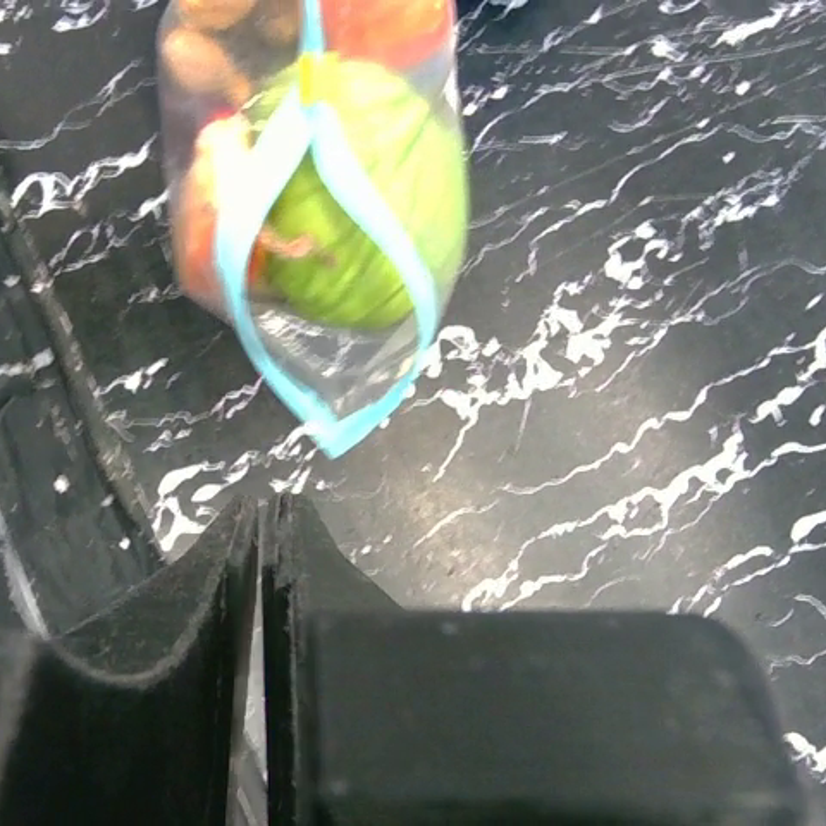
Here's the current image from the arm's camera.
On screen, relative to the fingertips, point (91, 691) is lower.
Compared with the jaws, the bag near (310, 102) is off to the right.
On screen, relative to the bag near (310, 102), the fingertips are lower.
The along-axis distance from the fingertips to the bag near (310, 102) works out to 5.2 in.
